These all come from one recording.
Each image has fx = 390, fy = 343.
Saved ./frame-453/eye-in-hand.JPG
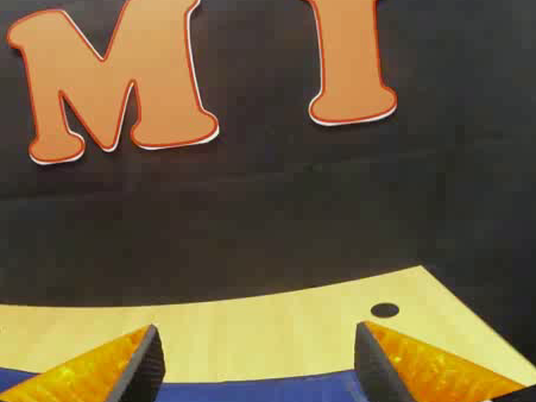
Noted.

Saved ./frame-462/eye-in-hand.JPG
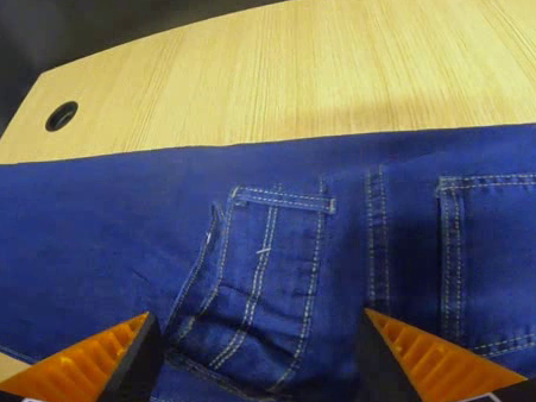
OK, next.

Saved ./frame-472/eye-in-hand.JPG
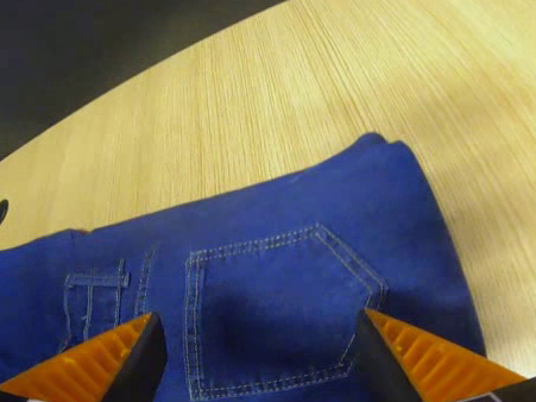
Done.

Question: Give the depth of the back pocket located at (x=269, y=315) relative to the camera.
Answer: 222 millimetres from the camera.

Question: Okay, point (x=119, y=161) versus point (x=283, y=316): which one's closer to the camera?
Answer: Point (x=283, y=316).

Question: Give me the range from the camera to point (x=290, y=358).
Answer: About 204 millimetres.

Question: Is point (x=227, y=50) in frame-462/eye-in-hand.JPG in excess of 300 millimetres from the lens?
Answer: yep

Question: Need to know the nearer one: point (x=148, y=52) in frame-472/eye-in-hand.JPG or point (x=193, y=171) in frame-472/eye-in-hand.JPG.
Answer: Point (x=193, y=171) in frame-472/eye-in-hand.JPG is closest.

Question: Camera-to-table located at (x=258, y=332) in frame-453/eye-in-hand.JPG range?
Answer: The camera is 591 millimetres from the table located at (x=258, y=332) in frame-453/eye-in-hand.JPG.

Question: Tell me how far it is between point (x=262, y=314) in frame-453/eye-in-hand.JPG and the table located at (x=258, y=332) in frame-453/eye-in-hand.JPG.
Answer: It comes to 53 millimetres.

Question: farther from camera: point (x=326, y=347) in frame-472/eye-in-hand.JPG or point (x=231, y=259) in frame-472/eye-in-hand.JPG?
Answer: Point (x=231, y=259) in frame-472/eye-in-hand.JPG is the farther one.

